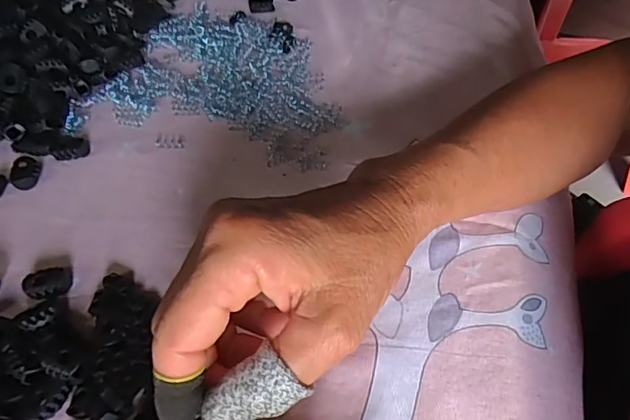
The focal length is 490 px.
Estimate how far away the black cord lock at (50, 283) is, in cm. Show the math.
Edge pixels: (21, 288), (73, 278)
Actual size ≈ 2.9 cm
Apparent size = √((73 − 21)² + (288 − 278)²) = 53 px
Distance = focal length × actual size / apparent size = 490 × 2.9 / 53 = 26.8 cm
